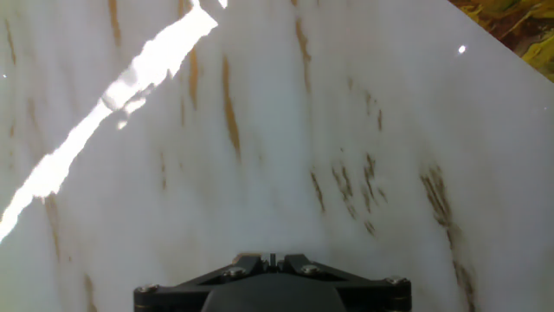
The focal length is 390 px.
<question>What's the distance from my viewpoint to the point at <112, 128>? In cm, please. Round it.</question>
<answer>about 30cm</answer>
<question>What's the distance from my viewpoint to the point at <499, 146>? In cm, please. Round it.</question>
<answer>about 25cm</answer>
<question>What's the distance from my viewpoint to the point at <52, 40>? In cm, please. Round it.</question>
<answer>about 31cm</answer>
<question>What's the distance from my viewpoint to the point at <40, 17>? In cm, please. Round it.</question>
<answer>about 31cm</answer>
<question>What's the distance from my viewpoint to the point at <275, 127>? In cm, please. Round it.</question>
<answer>about 28cm</answer>
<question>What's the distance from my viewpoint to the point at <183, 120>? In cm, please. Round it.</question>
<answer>about 29cm</answer>
